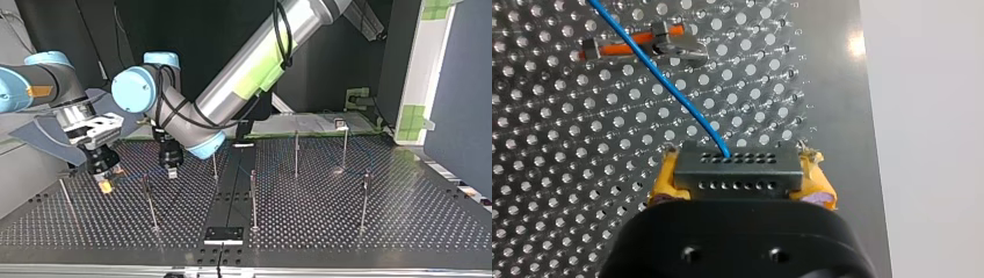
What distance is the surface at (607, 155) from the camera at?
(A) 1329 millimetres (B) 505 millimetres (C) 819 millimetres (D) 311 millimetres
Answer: D
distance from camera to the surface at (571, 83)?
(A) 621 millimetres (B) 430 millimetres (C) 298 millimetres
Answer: C
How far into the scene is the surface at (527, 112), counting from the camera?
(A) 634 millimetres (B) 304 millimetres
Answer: B
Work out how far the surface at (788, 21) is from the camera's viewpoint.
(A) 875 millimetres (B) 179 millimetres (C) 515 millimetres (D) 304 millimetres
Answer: D
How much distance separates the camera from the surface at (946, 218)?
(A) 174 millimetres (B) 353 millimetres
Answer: B
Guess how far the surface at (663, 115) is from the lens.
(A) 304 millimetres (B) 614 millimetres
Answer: A
